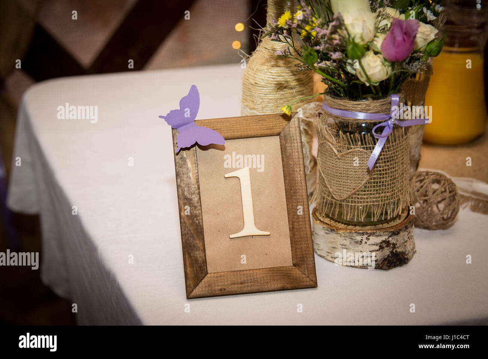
### How far away does the rustic wooden frame @ column 292, row 199 sit from the point where this was shot?
70.0 centimetres.

### Please tell me the depth of the twine ball @ column 434, row 200 as seen from the camera.
77.0 centimetres.

### Are the camera and the burlap heart @ column 343, row 168 less than 41 centimetres apart? Write 1 for yes and 0 for no.
0

### What's the spatial distance between the twine ball @ column 434, row 200 and the rustic wooden frame @ column 292, row 199?
18.0 centimetres.

### how far away is the birch log slice @ column 364, row 242 from the camera in this shot
70.8 centimetres.

### How much is the distance from the birch log slice @ column 364, row 242 to the burlap heart @ column 343, row 168?
8.2 centimetres.

### What's the range from the camera to the point at column 267, row 54?
78.0 centimetres.

